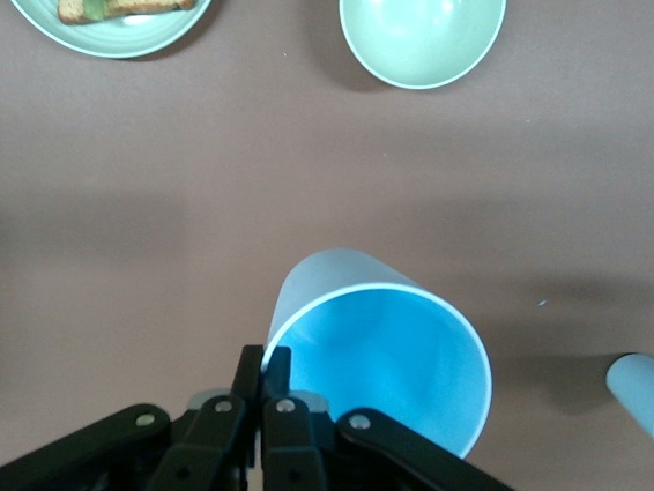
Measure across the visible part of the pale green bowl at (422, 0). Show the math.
Actual span ~ 13.3 cm
Opposite edges: (340, 12), (504, 12)
Span in pixels = 504 - 340 = 164 px
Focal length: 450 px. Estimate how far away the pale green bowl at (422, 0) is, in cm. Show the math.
Distance from the camera = focal length * actual span / span in pixels = 450 * 13.3 / 164 = 36.5 cm
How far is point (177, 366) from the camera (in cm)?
49.8
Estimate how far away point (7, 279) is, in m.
0.464
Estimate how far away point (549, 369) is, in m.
0.515
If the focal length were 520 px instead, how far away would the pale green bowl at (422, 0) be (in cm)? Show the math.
Distance from the camera = focal length * actual span / span in pixels = 520 * 13.3 / 164 = 42.2 cm
